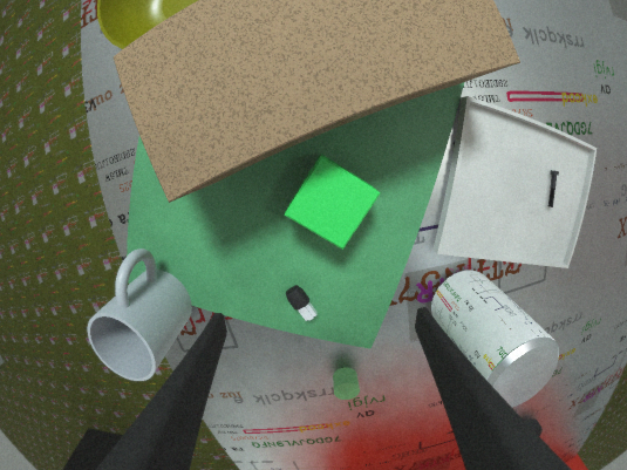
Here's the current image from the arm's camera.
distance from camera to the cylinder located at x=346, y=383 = 27.3 cm
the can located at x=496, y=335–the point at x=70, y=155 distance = 127.7 cm
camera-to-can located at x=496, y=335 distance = 16.9 cm
